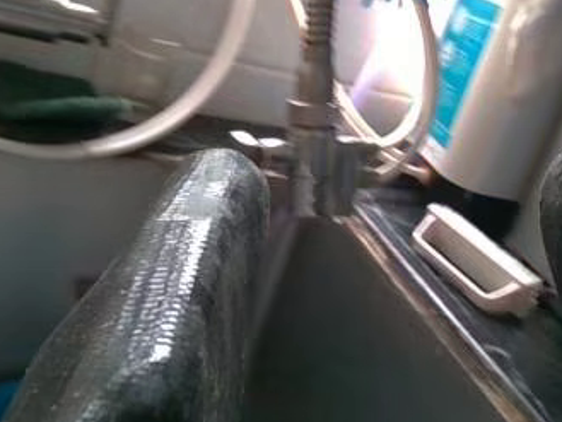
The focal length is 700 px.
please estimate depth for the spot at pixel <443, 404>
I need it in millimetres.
Estimated at 336mm.
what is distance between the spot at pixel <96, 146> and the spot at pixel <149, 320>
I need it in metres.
Around 0.357m.
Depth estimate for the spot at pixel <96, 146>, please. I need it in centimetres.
40.4cm, roughly.
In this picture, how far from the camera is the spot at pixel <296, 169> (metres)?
Maybe 0.299m.
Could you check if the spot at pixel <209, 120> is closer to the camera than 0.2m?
no
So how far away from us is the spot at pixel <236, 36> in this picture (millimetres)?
Close to 454mm.
